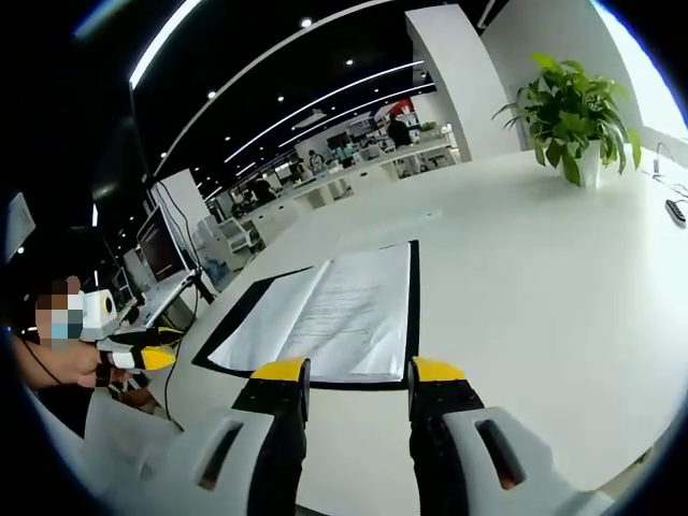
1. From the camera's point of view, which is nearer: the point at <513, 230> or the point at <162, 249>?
The point at <513, 230>.
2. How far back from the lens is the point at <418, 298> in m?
0.308 m.
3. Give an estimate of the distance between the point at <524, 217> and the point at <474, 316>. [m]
0.278 m.
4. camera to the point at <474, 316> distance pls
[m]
0.239 m.
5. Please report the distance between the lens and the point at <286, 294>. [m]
0.476 m.
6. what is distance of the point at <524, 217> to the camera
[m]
0.356 m.
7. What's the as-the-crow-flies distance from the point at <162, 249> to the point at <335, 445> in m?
0.771 m.
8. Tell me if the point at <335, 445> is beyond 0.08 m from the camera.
Yes.
